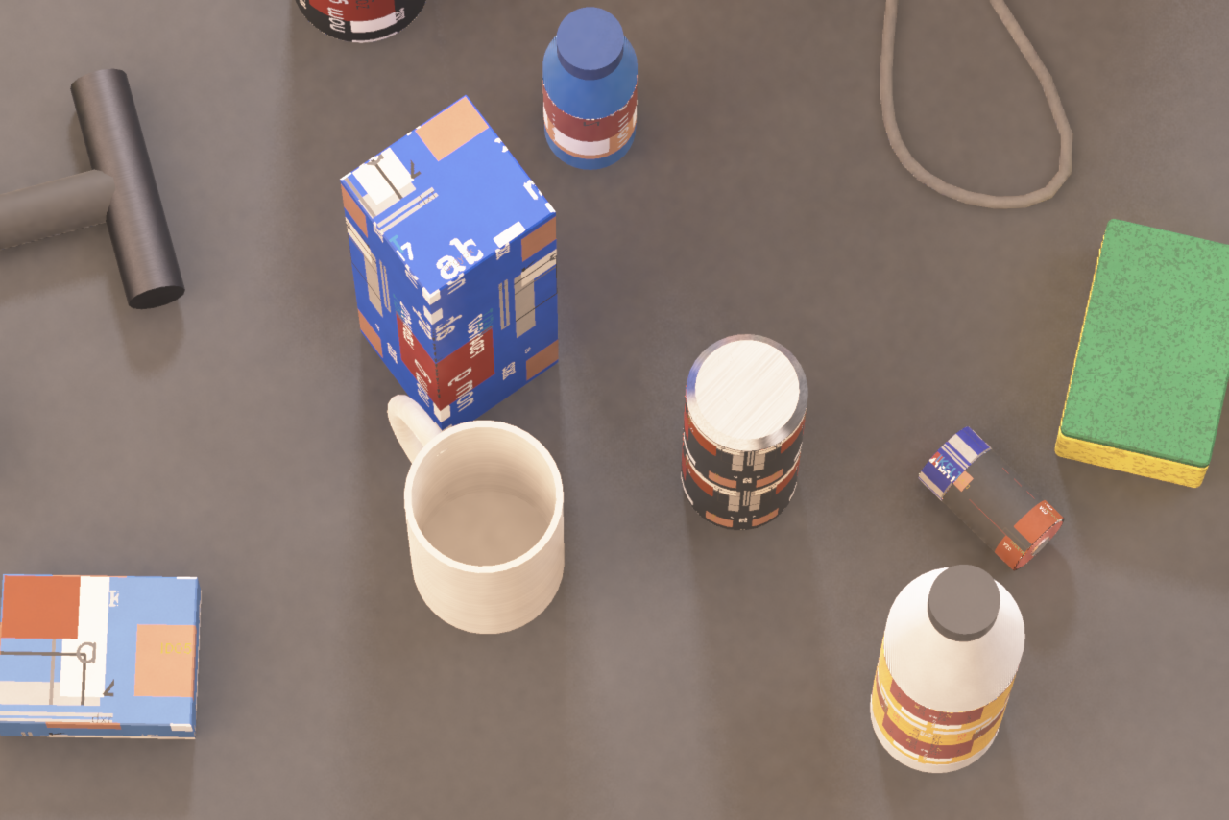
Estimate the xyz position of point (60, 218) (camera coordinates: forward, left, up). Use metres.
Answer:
(2.404, 0.254, 0.088)

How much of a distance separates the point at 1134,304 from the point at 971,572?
0.243 meters

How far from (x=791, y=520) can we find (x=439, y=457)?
0.585ft

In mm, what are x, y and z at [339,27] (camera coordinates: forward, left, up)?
(2434, 128, 178)

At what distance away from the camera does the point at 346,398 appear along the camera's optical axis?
94.57 inches

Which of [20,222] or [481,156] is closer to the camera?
[481,156]

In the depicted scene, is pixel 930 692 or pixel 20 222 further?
pixel 20 222

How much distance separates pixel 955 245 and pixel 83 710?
0.457 metres

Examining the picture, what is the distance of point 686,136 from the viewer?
244.1 cm

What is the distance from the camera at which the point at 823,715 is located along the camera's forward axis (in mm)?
2359

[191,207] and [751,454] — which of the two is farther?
[191,207]

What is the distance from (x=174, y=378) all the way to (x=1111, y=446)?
43.0 centimetres

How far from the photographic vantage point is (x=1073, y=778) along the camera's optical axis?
235.1 cm

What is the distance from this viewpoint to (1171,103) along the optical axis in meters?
2.447

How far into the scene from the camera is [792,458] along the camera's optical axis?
230.8cm

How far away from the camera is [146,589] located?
2348mm

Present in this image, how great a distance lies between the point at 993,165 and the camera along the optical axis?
7.996 ft
